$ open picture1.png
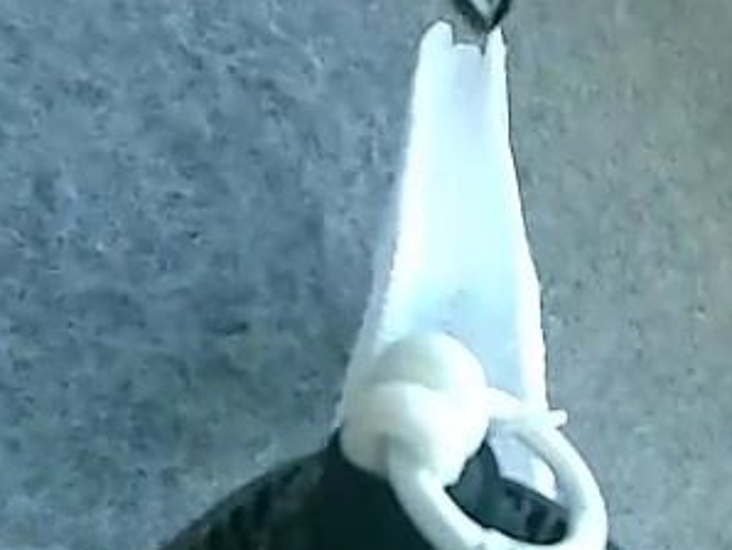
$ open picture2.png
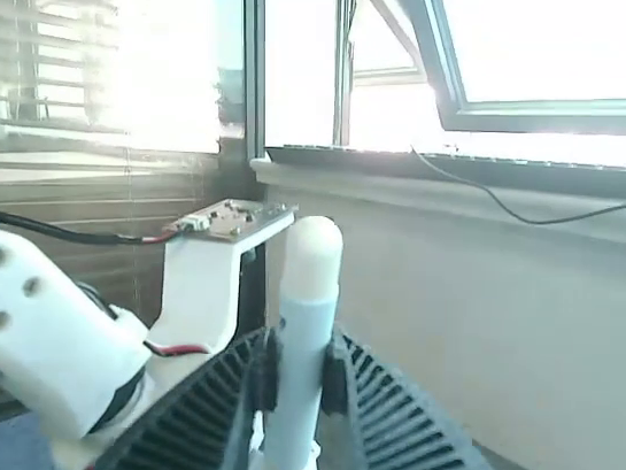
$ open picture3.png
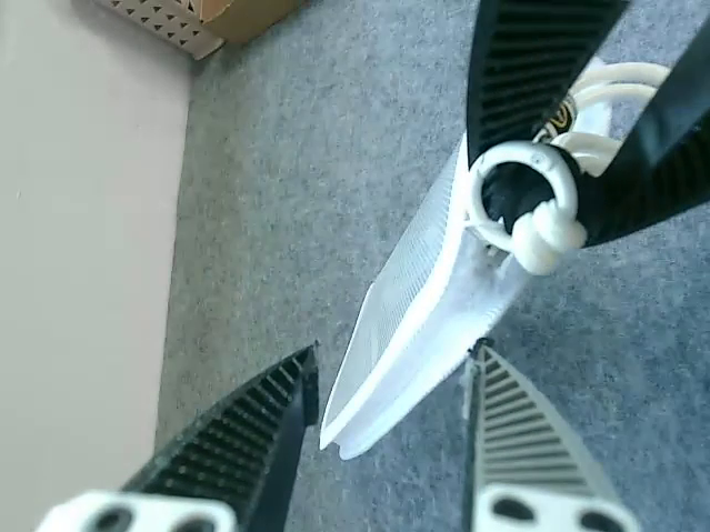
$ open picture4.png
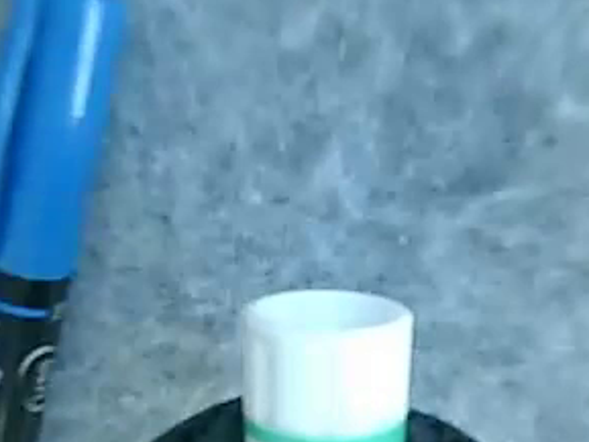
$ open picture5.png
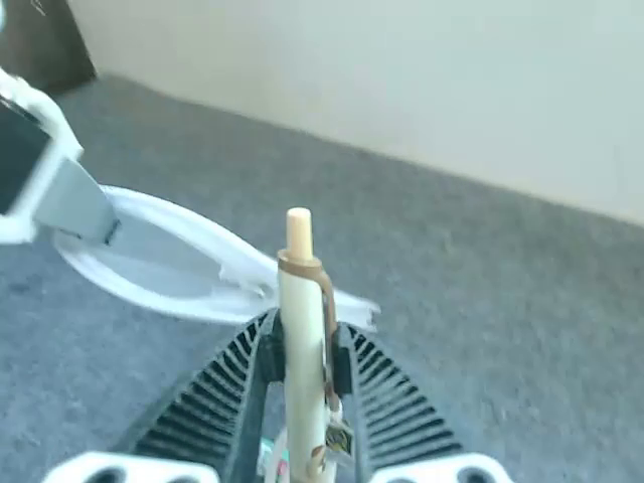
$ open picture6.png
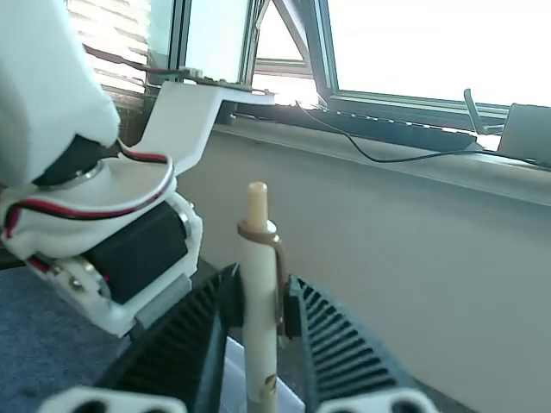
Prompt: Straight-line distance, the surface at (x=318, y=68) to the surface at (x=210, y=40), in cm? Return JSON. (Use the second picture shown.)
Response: {"result_cm": 17.6}

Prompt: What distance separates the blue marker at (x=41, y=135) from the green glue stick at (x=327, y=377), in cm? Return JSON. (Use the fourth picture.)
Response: {"result_cm": 5.0}

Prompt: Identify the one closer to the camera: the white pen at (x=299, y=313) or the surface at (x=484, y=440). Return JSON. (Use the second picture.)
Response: {"result": "white pen at (x=299, y=313)"}

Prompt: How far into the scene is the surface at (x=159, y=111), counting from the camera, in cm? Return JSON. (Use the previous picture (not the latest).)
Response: {"result_cm": 64.0}

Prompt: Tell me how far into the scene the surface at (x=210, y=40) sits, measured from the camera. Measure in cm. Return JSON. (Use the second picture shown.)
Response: {"result_cm": 70.4}

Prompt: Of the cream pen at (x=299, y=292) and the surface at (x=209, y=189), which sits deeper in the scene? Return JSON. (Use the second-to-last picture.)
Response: {"result": "surface at (x=209, y=189)"}

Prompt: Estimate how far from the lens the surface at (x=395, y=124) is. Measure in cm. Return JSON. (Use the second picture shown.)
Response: {"result_cm": 126.5}

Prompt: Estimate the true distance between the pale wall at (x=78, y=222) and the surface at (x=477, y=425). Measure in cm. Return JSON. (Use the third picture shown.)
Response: {"result_cm": 50.8}

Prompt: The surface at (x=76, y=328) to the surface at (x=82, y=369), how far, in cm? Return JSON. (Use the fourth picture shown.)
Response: {"result_cm": 0.7}

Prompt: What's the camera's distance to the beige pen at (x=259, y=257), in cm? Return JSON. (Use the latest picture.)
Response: {"result_cm": 11.7}

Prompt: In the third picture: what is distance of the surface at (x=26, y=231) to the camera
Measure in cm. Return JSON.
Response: {"result_cm": 46.2}

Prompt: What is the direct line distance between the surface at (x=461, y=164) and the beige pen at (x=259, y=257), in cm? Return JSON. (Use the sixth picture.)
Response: {"result_cm": 33.4}

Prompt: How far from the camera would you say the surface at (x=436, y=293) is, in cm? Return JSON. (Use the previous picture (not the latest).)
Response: {"result_cm": 39.2}

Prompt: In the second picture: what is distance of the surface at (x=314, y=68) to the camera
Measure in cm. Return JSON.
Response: {"result_cm": 79.6}

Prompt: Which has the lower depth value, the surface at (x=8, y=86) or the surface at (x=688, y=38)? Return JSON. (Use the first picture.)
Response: {"result": "surface at (x=8, y=86)"}

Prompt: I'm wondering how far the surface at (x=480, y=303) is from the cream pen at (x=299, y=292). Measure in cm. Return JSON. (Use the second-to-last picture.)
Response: {"result_cm": 29.7}

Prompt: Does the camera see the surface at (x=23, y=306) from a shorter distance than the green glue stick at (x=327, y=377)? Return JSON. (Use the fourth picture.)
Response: {"result": false}

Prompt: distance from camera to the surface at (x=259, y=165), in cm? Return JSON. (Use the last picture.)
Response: {"result_cm": 62.0}

